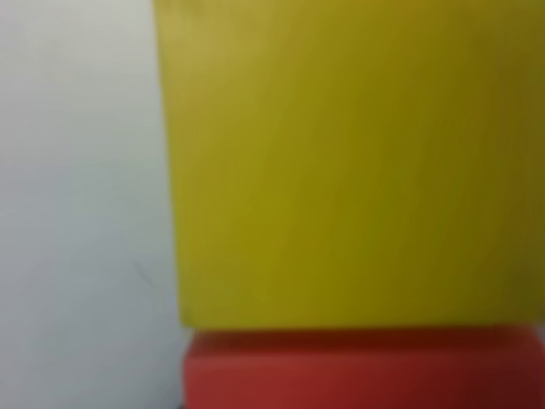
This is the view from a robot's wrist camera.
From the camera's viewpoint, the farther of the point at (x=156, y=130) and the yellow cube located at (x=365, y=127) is the point at (x=156, y=130).
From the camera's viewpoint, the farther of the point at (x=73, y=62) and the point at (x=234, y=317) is the point at (x=73, y=62).
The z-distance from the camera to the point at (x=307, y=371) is 0.094 metres.
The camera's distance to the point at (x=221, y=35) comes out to 0.085 metres.
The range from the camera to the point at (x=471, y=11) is 0.083 metres.
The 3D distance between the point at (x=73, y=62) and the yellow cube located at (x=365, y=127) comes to 0.048 metres.
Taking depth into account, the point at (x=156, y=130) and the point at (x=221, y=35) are 0.033 metres apart.
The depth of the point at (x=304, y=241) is 0.091 metres.
